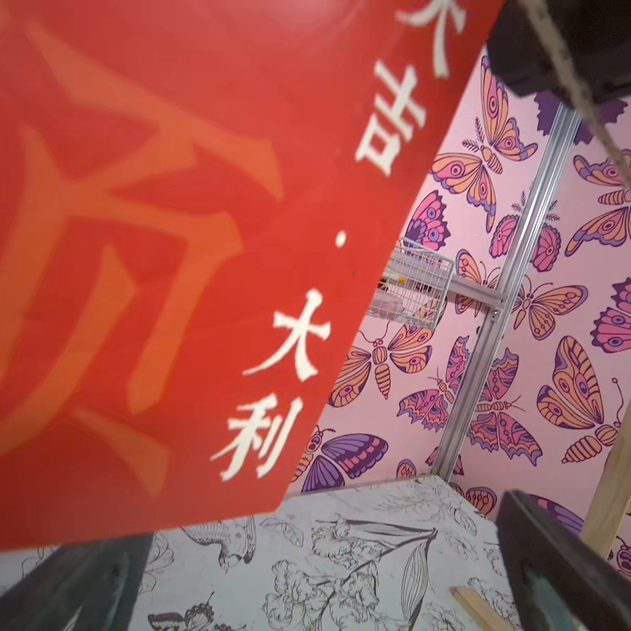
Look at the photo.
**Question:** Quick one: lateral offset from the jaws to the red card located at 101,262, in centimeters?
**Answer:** left 3.5

